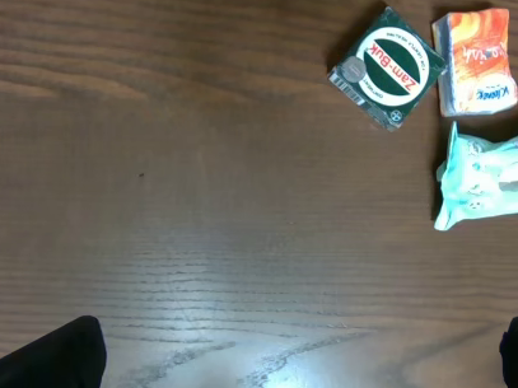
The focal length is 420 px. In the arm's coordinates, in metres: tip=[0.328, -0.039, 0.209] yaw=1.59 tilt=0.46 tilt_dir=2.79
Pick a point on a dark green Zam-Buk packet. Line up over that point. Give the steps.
Dark green Zam-Buk packet: pixel (391, 68)
Spot straight below the gripper: (246, 232)
Gap right in the image: about 0.101 m
Gap up in the image: about 0.120 m
Image right, in the arm's axes = (cos(yaw), sin(yaw)) = (cos(1.59), sin(1.59)) = (-0.019, 1.000)
Image up, in the arm's axes = (-sin(yaw), cos(yaw)) = (-1.000, -0.019)
Move = gap right * image right + gap up * image up = 0.101 * (-0.019, 1.000) + 0.120 * (-1.000, -0.019) = (-0.122, 0.099) m
Target = tip + move = (0.328, -0.039) + (-0.122, 0.099) = (0.206, 0.060) m
Distance to move = sqrt((-0.122)^2 + 0.099^2) = 0.157 m
Lined up already (within 0.02 m)? 0.157 >= 0.02, so no
